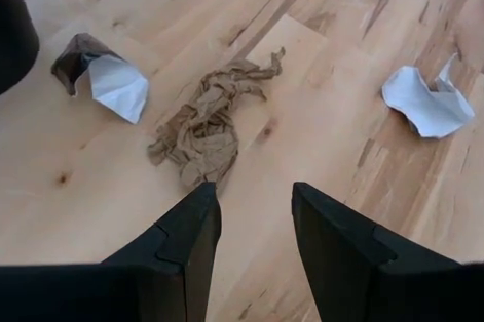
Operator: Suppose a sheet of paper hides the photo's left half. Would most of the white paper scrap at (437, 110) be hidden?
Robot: No.
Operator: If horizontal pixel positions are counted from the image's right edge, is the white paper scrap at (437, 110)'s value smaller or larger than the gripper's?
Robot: Smaller.
